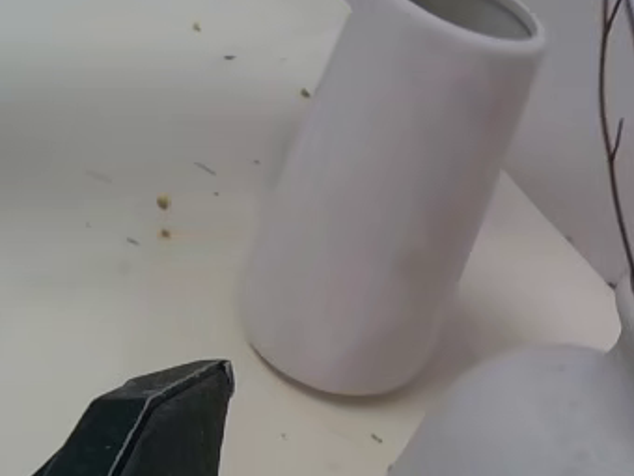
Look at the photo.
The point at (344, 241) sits 0.248 m from the camera.
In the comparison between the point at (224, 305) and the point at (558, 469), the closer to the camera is the point at (558, 469).
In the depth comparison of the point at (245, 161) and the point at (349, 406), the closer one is the point at (349, 406).
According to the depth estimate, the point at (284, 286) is 0.264 m from the camera.
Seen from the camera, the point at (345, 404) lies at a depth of 0.266 m.
